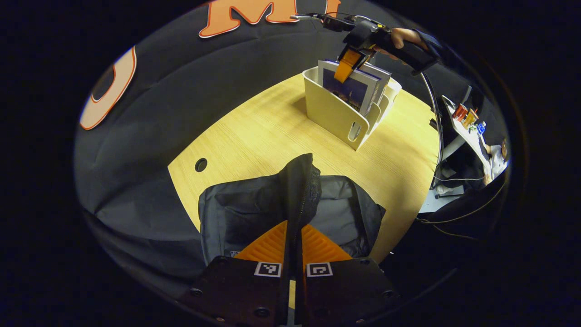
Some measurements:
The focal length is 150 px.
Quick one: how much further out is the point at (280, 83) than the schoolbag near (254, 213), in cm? About 28.5 cm.
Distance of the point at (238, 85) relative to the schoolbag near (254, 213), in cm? About 50.2 cm.
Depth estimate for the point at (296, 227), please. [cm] About 12.3 cm.
